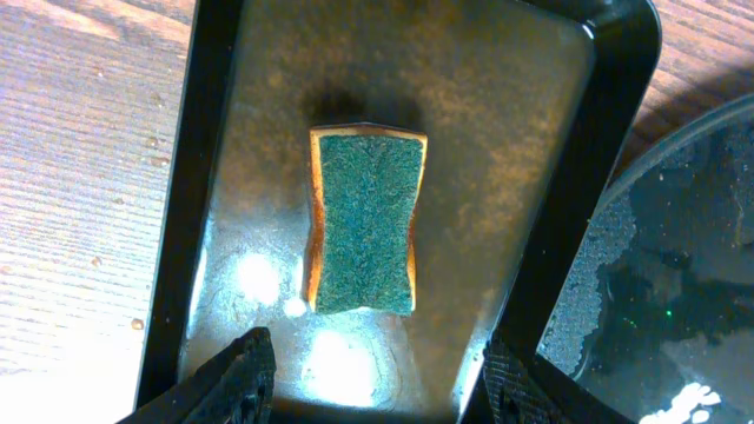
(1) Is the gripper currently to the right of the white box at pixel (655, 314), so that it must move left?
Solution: not in the image
